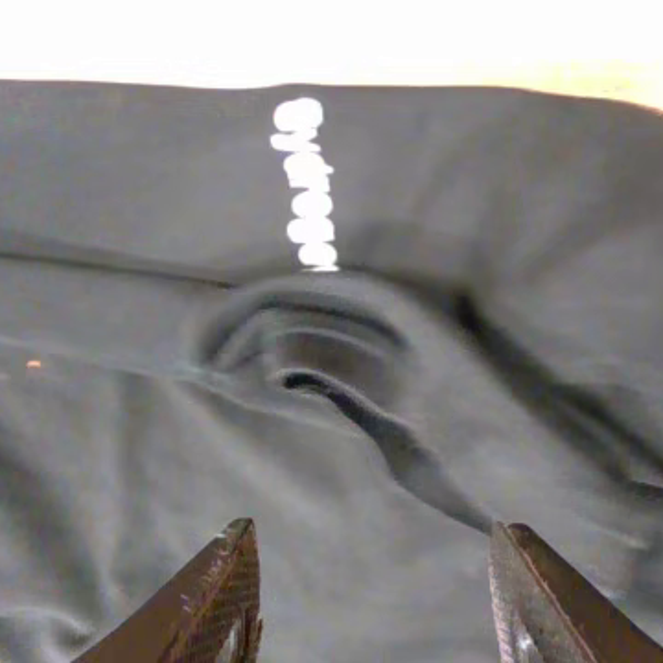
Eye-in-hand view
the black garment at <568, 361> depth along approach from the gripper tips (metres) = 0.109
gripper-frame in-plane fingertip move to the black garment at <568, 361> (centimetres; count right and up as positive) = (6.0, -2.3)
